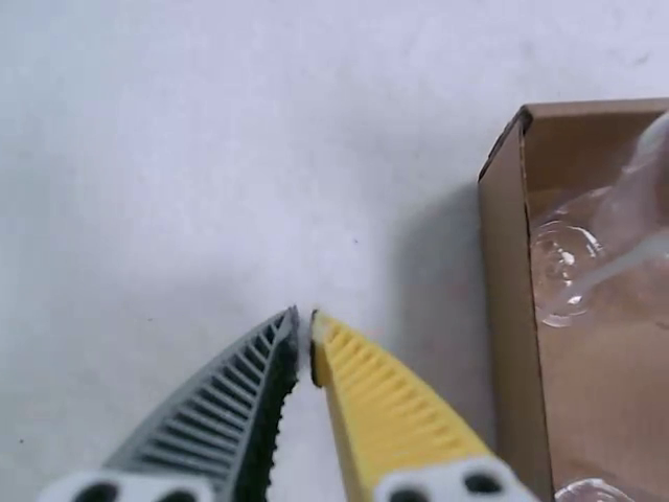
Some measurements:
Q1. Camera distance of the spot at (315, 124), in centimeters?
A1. 19.6

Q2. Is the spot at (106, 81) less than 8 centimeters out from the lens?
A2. No

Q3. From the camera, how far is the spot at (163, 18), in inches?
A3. 8.1

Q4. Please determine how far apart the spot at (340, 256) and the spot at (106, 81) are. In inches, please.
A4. 4.9

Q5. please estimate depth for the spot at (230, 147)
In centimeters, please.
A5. 19.4

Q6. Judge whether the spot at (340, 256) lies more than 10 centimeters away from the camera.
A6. Yes

